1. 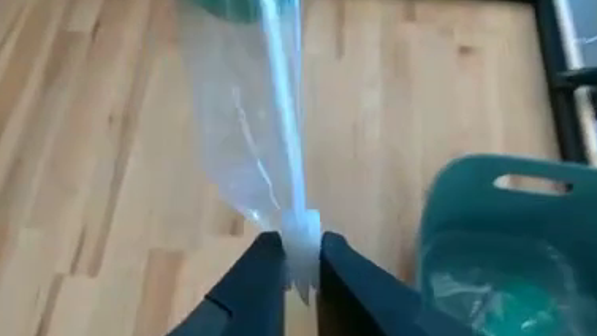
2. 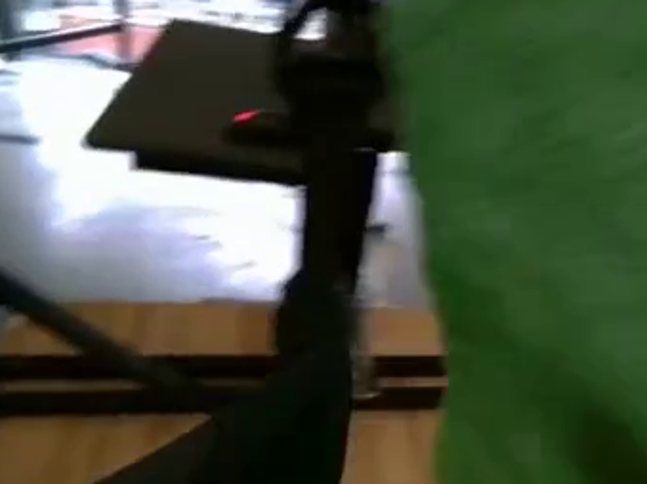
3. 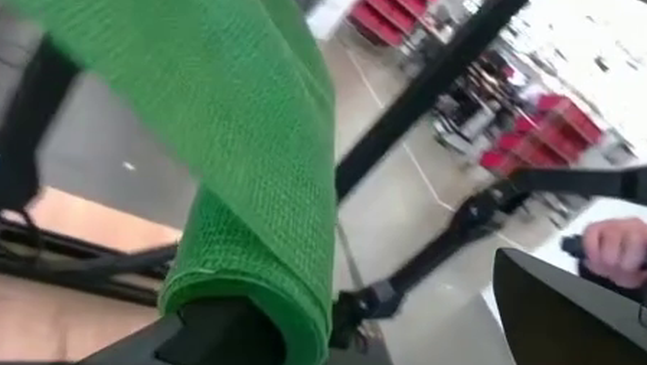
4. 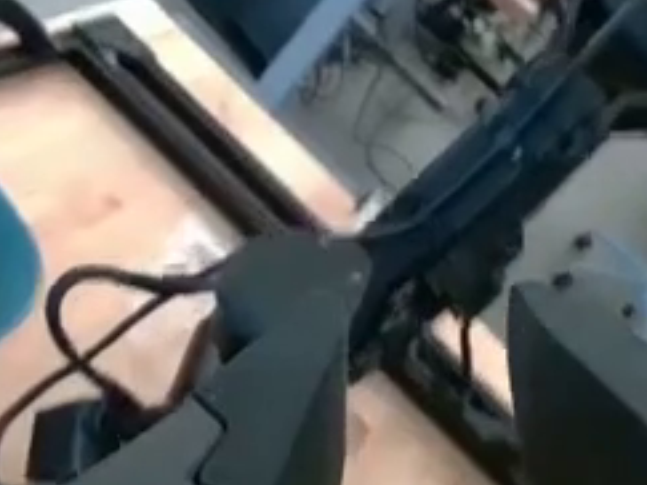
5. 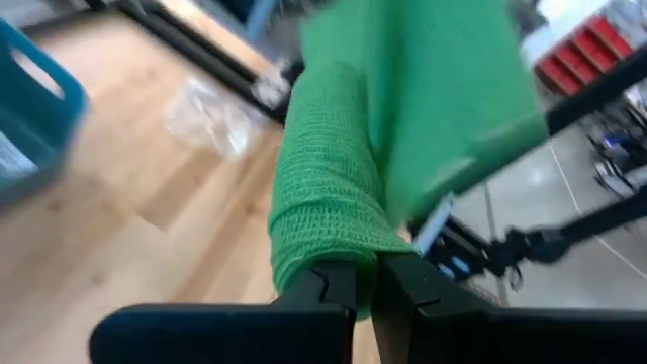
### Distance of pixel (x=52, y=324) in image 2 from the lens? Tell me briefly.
I'd estimate 0.652 m.

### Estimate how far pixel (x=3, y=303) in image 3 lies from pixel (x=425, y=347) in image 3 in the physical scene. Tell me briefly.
Best guess: 2.347 m.

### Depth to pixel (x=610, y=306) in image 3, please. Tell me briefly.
I'd say 0.072 m.

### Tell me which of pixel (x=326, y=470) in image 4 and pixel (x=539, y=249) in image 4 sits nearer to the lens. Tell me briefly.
Pixel (x=326, y=470) in image 4 is the nearer one.

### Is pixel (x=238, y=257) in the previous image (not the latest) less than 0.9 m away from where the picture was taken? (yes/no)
yes

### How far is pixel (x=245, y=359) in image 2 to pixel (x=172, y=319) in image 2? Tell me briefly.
0.129 m or so.

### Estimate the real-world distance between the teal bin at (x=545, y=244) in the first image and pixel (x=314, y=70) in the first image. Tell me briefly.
0.297 m

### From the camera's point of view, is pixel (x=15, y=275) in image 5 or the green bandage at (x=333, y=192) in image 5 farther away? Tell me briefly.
pixel (x=15, y=275) in image 5

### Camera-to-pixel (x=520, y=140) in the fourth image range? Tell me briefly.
Its depth is about 0.463 m.

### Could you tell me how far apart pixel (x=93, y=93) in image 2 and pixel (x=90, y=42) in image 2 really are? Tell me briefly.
That's roughly 0.341 m.

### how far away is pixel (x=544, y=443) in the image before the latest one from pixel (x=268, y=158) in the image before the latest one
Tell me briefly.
Roughly 0.768 m in a straight line.

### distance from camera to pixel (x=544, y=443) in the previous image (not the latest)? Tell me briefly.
Its depth is about 0.091 m.

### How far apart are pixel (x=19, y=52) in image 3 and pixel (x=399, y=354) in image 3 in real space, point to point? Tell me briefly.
Estimated: 2.312 m.

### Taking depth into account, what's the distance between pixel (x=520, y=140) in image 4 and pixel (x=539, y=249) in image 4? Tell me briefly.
About 2.656 m apart.

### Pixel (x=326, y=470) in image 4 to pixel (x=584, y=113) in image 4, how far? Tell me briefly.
Around 0.411 m.

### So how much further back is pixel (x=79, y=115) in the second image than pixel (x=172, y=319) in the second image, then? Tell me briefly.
Approximately 2.109 m.

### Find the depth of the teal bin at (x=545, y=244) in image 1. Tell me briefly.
Maybe 0.490 m.

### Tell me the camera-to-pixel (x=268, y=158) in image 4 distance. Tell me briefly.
It's about 0.848 m away.

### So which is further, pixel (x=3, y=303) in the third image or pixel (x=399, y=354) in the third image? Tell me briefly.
Pixel (x=399, y=354) in the third image is more distant.

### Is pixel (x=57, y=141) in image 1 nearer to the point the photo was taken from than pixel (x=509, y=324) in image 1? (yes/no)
no

